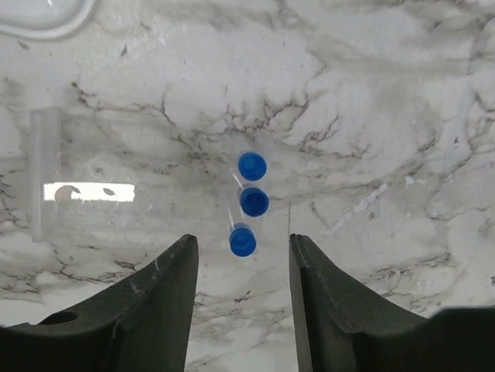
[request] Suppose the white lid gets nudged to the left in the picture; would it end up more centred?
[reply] no
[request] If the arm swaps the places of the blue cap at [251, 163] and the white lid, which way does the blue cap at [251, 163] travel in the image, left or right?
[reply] left
